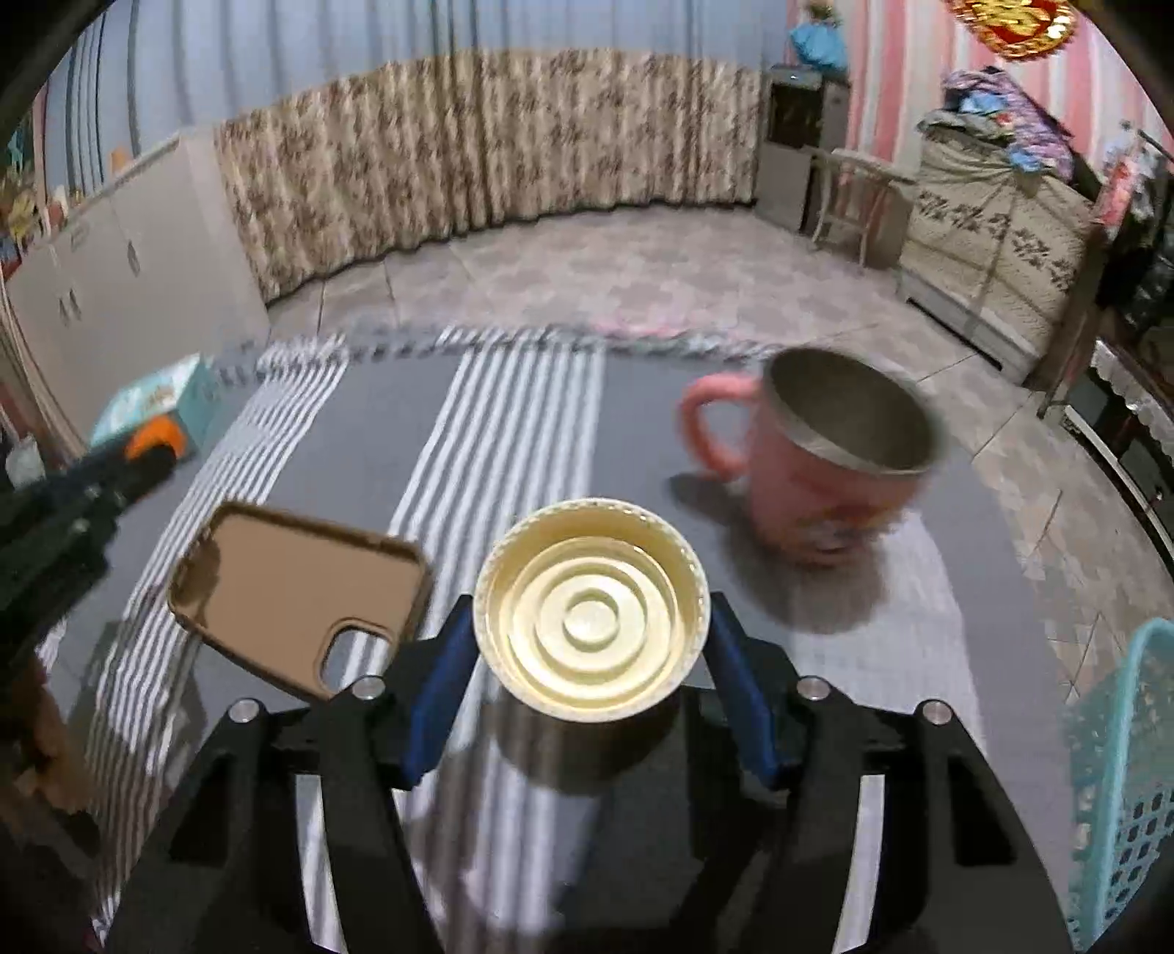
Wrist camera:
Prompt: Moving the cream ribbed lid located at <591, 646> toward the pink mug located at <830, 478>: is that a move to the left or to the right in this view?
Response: Right

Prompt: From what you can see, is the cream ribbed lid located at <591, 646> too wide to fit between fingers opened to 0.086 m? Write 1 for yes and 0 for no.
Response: 0

